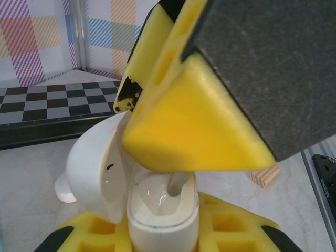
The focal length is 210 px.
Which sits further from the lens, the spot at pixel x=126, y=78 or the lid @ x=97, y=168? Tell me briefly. Probably the spot at pixel x=126, y=78.
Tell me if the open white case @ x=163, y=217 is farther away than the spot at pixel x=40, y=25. nope
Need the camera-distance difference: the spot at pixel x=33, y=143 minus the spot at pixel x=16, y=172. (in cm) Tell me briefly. Looks like 5.4 cm.
